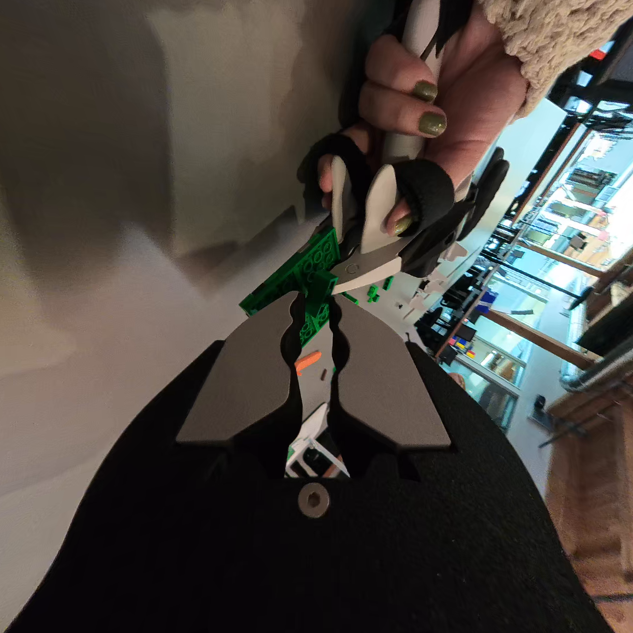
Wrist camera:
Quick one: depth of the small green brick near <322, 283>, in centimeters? 13.5 centimeters, roughly.
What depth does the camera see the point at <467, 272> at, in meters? Approximately 4.597 meters.
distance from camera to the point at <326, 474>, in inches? The camera is 63.4 inches from the point at <326, 474>.
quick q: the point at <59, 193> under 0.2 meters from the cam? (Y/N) Y
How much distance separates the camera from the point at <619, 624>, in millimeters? 2496 millimeters from the camera.
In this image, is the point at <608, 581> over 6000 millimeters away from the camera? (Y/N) N
